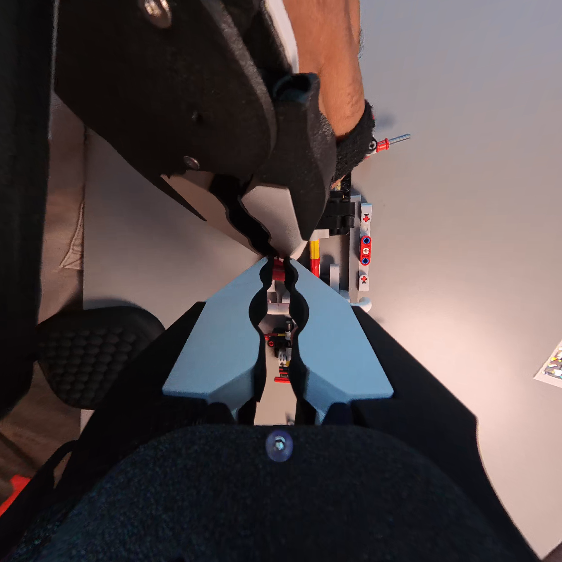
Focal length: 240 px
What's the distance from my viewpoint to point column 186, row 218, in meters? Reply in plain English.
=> The camera is separated from point column 186, row 218 by 0.224 m.
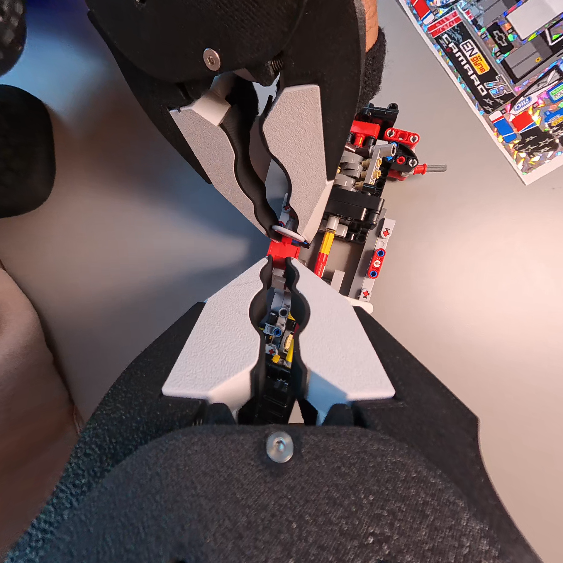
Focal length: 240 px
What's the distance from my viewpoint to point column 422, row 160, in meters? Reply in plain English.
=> The camera is separated from point column 422, row 160 by 0.188 m.
